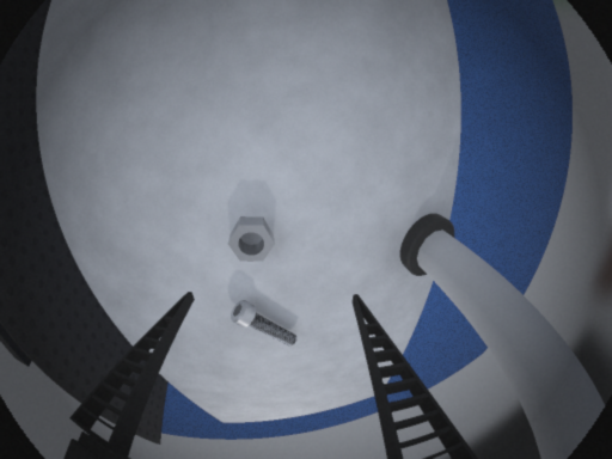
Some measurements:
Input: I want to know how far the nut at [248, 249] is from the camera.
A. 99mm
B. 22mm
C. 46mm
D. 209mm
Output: D
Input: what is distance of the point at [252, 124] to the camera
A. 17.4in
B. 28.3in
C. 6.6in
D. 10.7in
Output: C
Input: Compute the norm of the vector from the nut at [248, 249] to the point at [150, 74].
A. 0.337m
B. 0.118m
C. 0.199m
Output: C
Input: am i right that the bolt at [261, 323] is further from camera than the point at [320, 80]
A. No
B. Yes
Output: B
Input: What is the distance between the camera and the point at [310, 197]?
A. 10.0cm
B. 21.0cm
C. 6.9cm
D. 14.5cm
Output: B
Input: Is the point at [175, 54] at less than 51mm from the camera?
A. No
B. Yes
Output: A
